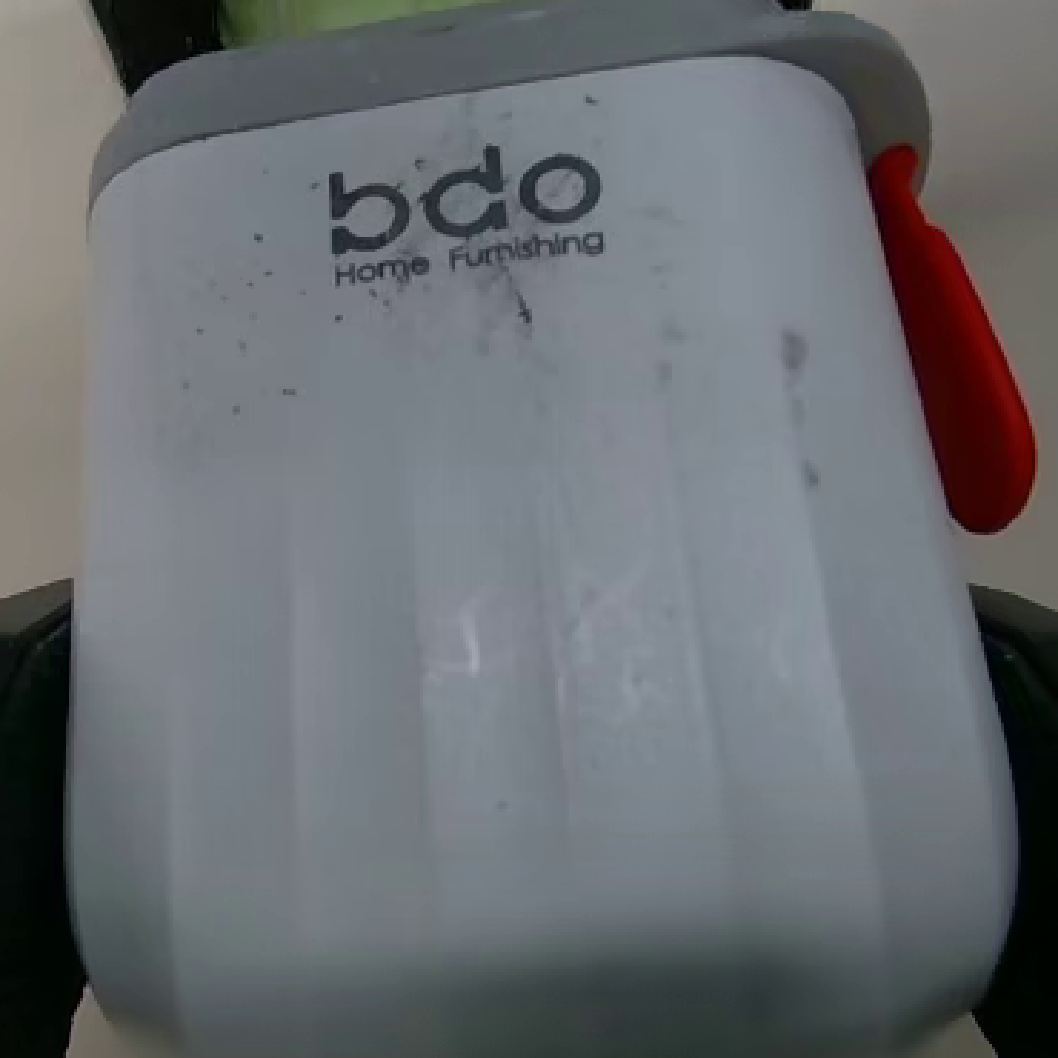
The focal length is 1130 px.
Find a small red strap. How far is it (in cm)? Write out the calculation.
Position in the image: (979, 418)
Endpoints: (910, 150), (1006, 527)
Size in pixels = sqrt((1006 - 910)**2 + (527 - 150)**2) = 389 px
True size ~ 3.2 cm
Distance from the camera = focal length * true size / size in pixels = 1130 * 3.2 / 389 = 9.3 cm
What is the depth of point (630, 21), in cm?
8.4
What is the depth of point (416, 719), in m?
0.066
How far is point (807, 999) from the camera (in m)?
0.062
